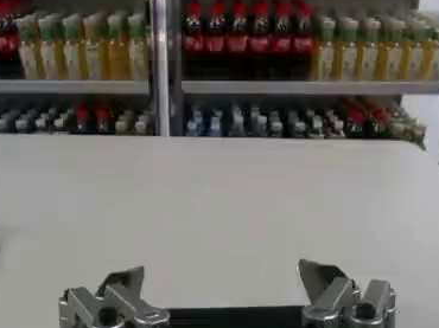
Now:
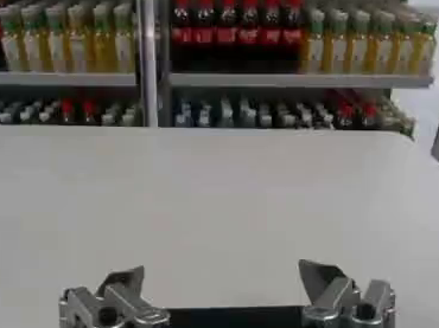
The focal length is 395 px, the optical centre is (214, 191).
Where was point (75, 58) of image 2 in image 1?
[90, 67]
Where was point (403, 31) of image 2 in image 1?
[414, 38]
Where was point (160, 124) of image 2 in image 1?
[172, 132]
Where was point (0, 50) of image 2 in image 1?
[18, 59]
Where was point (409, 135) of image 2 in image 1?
[420, 142]
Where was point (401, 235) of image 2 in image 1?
[409, 243]
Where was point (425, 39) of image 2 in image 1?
[435, 46]
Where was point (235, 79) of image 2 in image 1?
[246, 87]
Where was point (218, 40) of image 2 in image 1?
[229, 49]
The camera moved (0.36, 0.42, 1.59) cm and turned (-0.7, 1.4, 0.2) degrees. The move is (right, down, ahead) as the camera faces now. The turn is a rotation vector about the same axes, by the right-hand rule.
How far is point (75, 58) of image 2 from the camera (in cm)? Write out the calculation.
In image 1: (90, 67)
Lens distortion: small
Without the rotation = (90, 67) rotated by (0.7, -1.4, -0.2) degrees = (78, 61)
Parallax in x = 78 − 75 = 3 px, too small to triangulate
Depth by eye ≈ 128.8 cm
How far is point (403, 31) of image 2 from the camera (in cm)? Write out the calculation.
In image 1: (414, 38)
Lens distortion: small
Without the rotation = (414, 38) rotated by (0.7, -1.4, -0.2) degrees = (402, 34)
Parallax in y = 34 − 31 = 3 px, too small to triangulate
Depth by eye ≈ 127.0 cm
